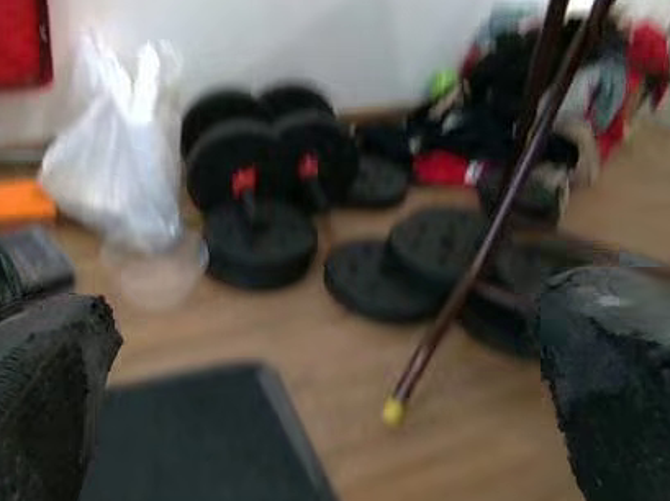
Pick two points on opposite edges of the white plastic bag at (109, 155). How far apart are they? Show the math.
Real size ≈ 35.2 cm
Edges: (106, 46), (112, 240)
Apparent size = √((112 - 106)² + (240 - 46)²) = 194 px
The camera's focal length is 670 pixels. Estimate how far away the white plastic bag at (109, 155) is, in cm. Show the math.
Depth = focal length · real size / apparent size = 670 · 35.2 / 194 = 121.6 cm
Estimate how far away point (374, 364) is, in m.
0.982
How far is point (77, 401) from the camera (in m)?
0.084
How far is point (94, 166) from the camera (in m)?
1.156
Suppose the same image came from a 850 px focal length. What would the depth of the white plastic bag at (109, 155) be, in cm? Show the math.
Depth = focal length · real size / apparent size = 850 · 35.2 / 194 = 154.2 cm
